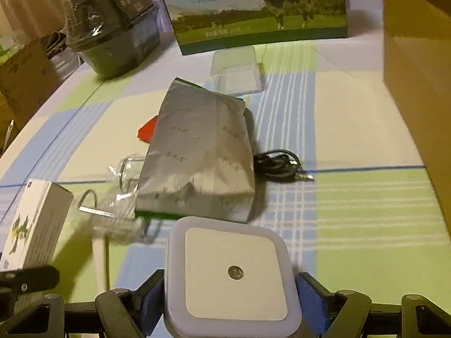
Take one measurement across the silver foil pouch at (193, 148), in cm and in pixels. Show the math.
Actual size ≈ 7.8 cm
Opposite edges: (150, 145), (252, 154)
Size in the image = sqrt((252 - 150)^2 + (154 - 145)^2) = 102 px
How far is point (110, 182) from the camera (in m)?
0.296
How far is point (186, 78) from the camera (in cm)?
40.9
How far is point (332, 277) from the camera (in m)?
0.185
